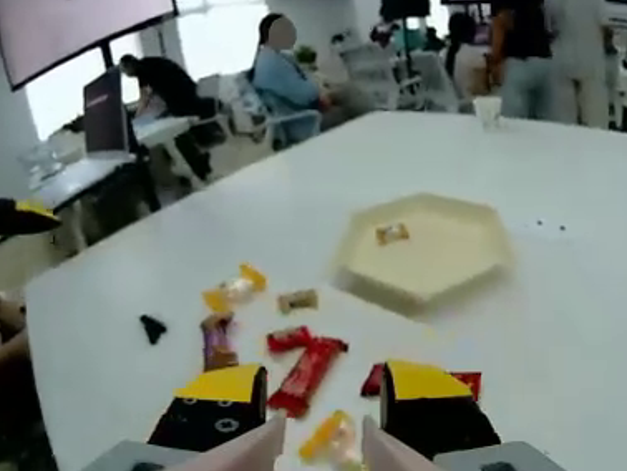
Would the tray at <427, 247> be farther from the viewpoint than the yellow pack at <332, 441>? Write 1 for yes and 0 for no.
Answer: 1
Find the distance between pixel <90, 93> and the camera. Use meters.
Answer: 0.848 meters
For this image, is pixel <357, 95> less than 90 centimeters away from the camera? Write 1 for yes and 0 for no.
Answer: 0
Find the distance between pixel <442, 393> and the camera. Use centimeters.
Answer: 8.8 centimeters
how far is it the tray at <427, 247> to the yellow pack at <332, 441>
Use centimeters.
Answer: 27.4 centimeters
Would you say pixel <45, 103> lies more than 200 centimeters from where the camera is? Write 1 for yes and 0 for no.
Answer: 1
